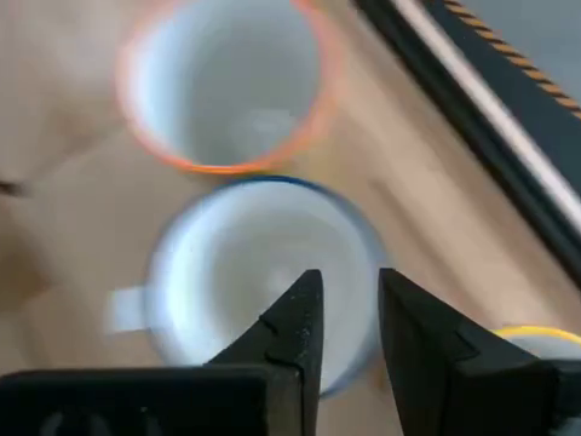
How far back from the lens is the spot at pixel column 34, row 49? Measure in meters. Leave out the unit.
0.346

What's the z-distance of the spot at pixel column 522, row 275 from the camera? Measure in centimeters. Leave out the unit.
27.7

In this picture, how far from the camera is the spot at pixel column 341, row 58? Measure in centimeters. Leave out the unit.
32.0

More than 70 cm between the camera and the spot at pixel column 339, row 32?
No

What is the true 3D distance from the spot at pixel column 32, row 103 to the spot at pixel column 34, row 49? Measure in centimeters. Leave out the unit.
5.0

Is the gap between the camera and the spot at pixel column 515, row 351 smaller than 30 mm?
No

